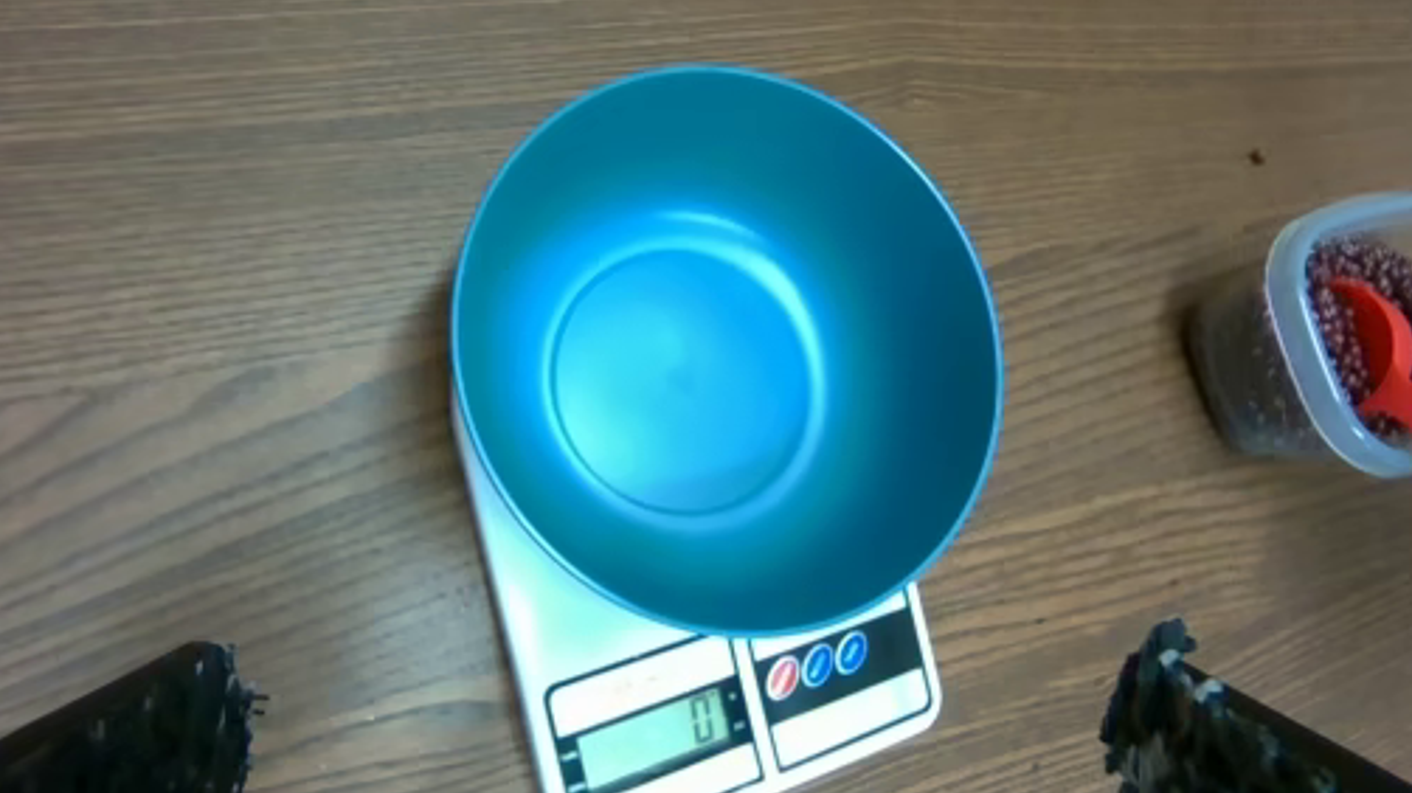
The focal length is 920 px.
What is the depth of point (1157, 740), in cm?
9.0
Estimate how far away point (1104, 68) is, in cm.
47.8
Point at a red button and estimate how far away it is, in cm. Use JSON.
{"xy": [786, 670], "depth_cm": 32.6}
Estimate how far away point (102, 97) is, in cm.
31.7
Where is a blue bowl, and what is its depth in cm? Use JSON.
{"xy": [729, 341], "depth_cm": 32.7}
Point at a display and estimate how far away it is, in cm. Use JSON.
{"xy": [653, 738], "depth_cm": 30.7}
